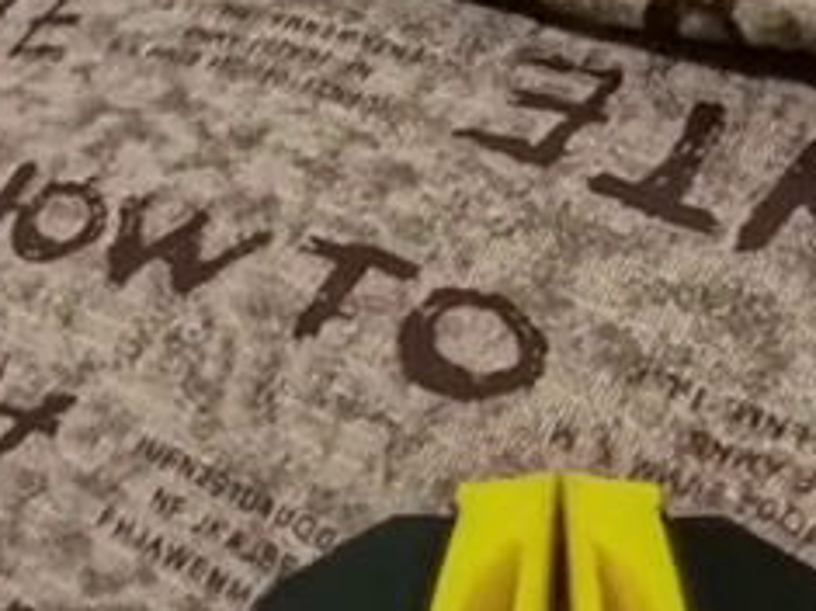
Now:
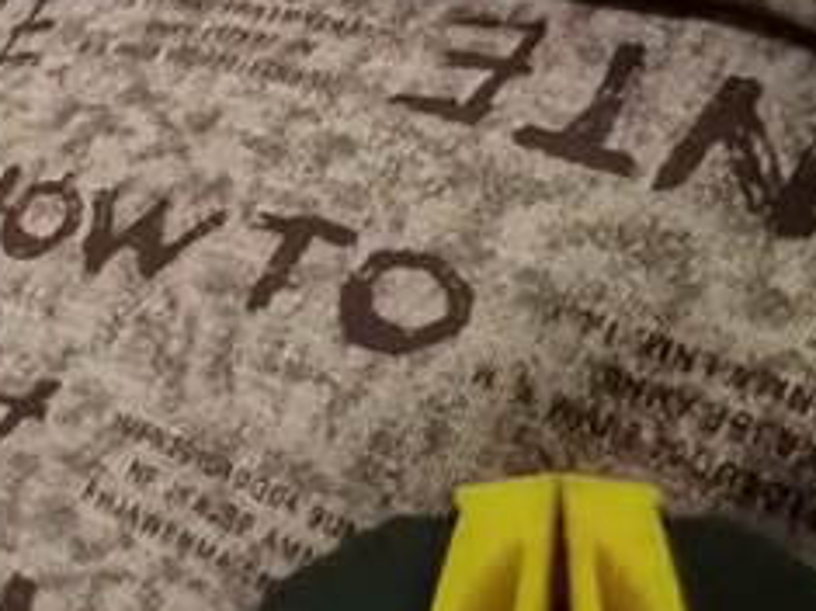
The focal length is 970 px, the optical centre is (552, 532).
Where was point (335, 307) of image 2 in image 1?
[393, 342]
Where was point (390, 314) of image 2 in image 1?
[456, 355]
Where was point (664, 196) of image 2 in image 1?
[748, 257]
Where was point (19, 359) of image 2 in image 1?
[27, 369]
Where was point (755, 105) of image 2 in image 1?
out of view
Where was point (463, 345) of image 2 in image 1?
[539, 399]
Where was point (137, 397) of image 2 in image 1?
[164, 421]
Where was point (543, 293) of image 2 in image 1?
[625, 352]
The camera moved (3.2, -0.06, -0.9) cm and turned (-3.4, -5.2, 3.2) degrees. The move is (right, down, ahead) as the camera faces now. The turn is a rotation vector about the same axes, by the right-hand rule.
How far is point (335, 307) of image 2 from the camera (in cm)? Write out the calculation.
In image 1: (393, 342)
Lens distortion: small
Without the rotation = (393, 342) rotated by (3.4, 5.2, -3.2) degrees = (469, 291)
Shift in x = 469 - 335 = 134 px
Pixels from centre = 469 - 552 = -83 px
Depth = (focal length * move right - pixels from centre * move ahead) / shift = (970 * 3.2 - (-83) * (-0.9)) / 134 = (3104 - 74.7) / 134 = 3029.3 / 134 = 22.6 cm
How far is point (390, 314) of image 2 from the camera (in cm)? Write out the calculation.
In image 1: (456, 355)
Lens distortion: small
Without the rotation = (456, 355) rotated by (3.4, 5.2, -3.2) degrees = (532, 299)
Shift in x = 532 - 390 = 142 px
Pixels from centre = 532 - 552 = -20 px
Depth = (focal length * move right - pixels from centre * move ahead) / shift = (970 * 3.2 - (-20) * (-0.9)) / 142 = (3104 - 18) / 142 = 3086 / 142 = 21.7 cm
